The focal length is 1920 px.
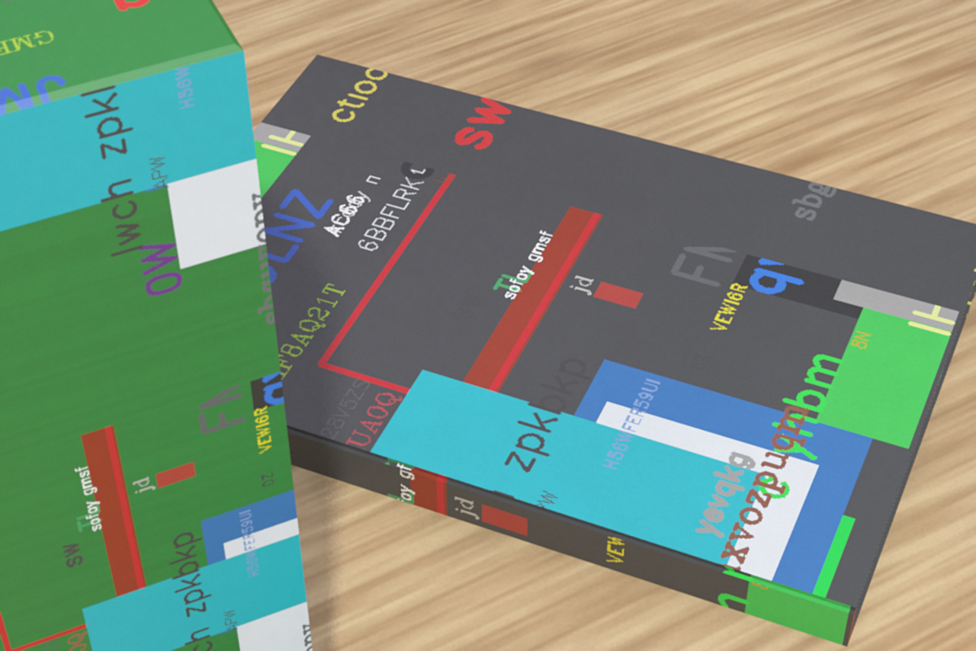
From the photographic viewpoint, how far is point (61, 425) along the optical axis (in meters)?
0.261

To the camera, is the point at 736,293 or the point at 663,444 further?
the point at 736,293

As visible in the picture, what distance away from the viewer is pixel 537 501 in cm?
39.0

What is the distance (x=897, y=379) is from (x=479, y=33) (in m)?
0.171

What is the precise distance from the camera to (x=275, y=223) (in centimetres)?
45.2

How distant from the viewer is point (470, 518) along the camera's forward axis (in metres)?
0.399

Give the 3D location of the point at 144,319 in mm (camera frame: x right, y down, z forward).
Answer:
(-46, -1, 255)

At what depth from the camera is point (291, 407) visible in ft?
1.341

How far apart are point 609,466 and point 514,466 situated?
0.020 metres

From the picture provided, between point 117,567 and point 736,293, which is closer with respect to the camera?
point 117,567

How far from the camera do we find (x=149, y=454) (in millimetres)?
272

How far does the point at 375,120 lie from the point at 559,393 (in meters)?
0.104

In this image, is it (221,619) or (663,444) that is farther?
(663,444)

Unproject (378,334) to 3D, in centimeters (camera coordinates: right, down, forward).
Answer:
(-2.4, 0.2, 42.5)

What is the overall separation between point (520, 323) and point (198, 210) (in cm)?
18.6

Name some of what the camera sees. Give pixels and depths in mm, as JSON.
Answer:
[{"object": "book", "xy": [605, 338], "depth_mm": 423}]

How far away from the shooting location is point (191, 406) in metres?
0.269

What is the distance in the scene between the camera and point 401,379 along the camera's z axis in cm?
41.5
